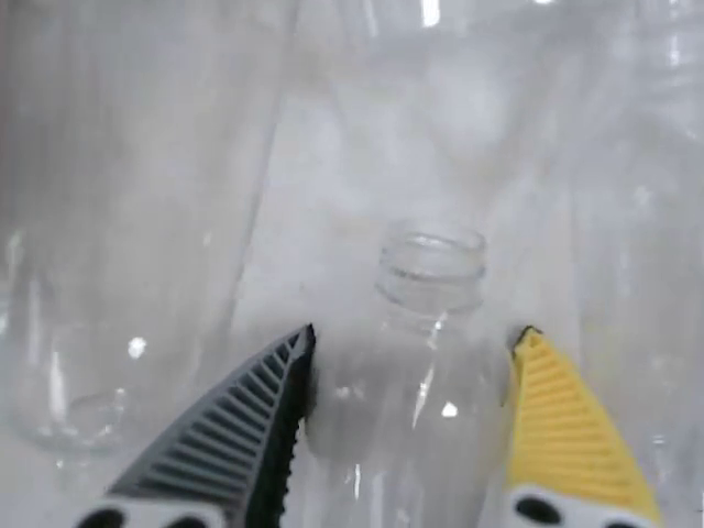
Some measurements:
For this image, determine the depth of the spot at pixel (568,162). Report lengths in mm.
123
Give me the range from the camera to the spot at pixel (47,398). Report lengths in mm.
146
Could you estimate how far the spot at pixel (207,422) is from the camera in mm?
94
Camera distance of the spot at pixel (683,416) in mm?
138
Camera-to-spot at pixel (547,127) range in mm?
120
